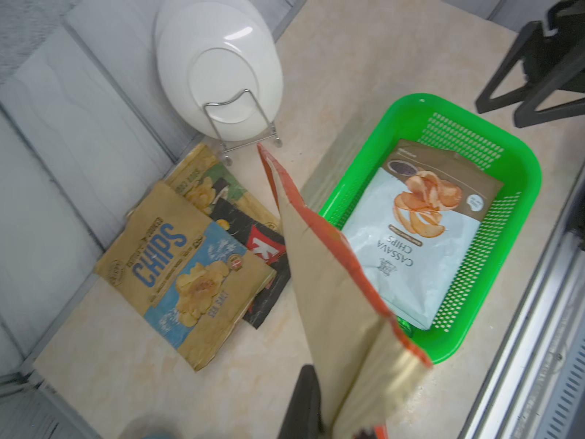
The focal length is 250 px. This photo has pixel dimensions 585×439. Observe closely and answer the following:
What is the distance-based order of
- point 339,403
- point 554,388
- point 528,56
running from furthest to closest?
point 554,388, point 528,56, point 339,403

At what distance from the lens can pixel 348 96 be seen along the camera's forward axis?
0.54 m

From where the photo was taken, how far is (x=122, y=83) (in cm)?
42.6

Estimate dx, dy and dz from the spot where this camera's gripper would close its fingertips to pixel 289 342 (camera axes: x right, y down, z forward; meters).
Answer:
(-0.014, 0.153, 0.343)

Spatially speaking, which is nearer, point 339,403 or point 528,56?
point 339,403

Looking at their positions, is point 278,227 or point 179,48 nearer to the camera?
point 179,48

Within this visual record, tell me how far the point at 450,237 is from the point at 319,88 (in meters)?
0.40

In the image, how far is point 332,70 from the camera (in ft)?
1.85

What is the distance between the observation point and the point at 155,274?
46.5 centimetres

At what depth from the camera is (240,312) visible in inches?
17.26

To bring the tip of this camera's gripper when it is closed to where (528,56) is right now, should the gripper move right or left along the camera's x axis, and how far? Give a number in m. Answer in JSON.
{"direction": "right", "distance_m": 0.224}

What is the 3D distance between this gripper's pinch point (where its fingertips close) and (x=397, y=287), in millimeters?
323

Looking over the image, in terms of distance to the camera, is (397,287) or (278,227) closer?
(397,287)

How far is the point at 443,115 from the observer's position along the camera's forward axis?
0.41m

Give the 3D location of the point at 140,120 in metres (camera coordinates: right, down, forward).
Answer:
(-0.264, -0.163, 0.474)

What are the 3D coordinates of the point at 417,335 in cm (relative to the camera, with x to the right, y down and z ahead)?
(19.8, 17.0, 36.0)

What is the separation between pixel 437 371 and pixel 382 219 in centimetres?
25.9

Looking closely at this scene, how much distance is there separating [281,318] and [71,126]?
0.42m

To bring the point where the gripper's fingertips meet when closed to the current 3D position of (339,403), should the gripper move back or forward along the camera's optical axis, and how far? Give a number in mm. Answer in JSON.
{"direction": "back", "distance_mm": 28}

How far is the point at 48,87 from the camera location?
14.04 inches

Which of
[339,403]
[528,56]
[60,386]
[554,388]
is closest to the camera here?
[339,403]

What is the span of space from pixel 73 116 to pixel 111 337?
0.36 meters

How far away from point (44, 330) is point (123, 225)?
0.673 ft

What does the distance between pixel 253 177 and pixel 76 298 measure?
391mm

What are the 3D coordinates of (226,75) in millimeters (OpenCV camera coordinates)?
(-101, -212, 412)

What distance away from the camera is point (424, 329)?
35.2cm

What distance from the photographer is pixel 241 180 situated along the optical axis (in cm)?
52.9
